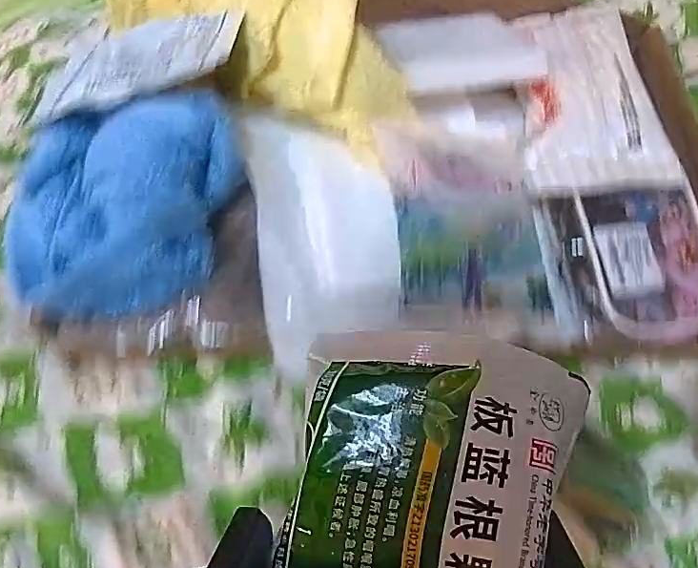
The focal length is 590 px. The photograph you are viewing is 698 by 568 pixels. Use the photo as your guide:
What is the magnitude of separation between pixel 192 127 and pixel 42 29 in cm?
22.5

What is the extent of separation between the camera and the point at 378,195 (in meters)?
0.223

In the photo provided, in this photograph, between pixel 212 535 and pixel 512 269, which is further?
pixel 512 269

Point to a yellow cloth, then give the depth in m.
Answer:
(287, 19), 0.230 m

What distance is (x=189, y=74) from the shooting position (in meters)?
0.215

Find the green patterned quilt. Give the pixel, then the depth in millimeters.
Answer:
[20,487], 184 millimeters

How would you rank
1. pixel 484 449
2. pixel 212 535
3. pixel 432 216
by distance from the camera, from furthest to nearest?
pixel 432 216 → pixel 212 535 → pixel 484 449

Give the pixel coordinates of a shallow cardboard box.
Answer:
(697, 143)

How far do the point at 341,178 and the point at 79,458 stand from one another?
0.144 meters

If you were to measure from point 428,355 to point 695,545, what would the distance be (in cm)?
17.2

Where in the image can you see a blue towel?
(115, 210)

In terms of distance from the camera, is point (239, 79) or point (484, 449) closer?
point (484, 449)

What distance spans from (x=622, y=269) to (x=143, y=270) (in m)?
0.189

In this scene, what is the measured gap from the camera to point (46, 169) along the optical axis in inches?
7.80

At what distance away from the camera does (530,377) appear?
4.09 inches

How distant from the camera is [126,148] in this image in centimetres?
19.7

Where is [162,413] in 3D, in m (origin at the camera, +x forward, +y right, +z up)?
(0.210, -0.071, -0.047)

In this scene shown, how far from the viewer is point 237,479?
0.198 m

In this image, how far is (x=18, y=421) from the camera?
0.661 ft

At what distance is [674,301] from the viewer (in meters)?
0.219

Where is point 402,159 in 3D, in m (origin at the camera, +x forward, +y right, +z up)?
(0.230, 0.021, 0.049)
